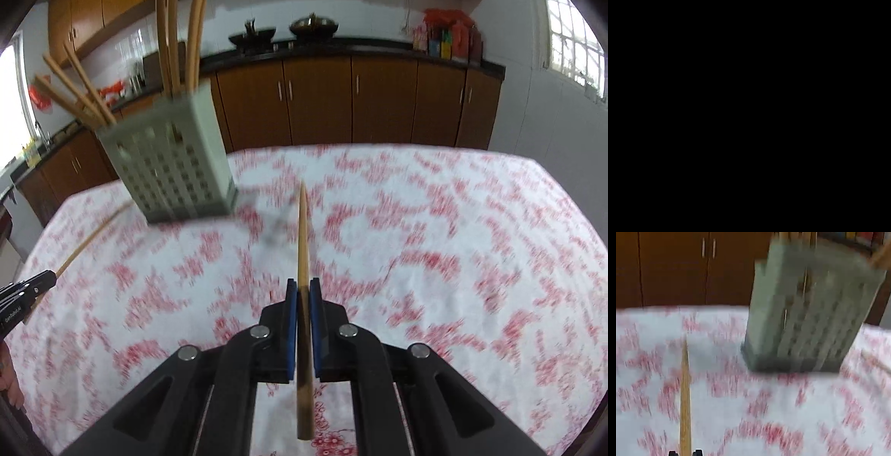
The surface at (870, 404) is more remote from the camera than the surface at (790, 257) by 3.0 inches.
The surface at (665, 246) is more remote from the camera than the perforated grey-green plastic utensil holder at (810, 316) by 37.0 inches.
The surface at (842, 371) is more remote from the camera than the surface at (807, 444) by 4.5 inches.
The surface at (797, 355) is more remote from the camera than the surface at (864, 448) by 2.2 inches.
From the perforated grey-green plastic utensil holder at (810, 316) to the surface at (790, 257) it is 2.6 inches.
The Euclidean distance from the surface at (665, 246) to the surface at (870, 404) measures 49.0 inches.
